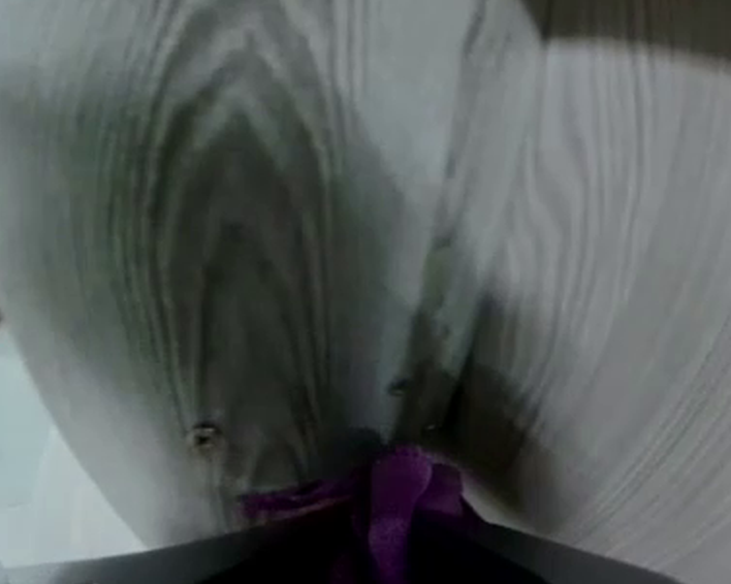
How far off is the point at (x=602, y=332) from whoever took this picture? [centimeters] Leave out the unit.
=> 7.0
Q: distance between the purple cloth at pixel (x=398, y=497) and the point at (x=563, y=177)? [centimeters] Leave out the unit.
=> 11.6
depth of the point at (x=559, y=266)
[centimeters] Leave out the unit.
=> 8.0
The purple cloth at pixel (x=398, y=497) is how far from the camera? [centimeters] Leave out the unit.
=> 8.4
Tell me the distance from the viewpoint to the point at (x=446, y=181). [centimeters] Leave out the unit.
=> 7.8
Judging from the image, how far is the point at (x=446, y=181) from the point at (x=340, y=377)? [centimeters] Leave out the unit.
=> 6.2
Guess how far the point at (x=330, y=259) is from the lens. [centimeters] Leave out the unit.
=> 6.9
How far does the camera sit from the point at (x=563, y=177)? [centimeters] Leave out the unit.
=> 7.6
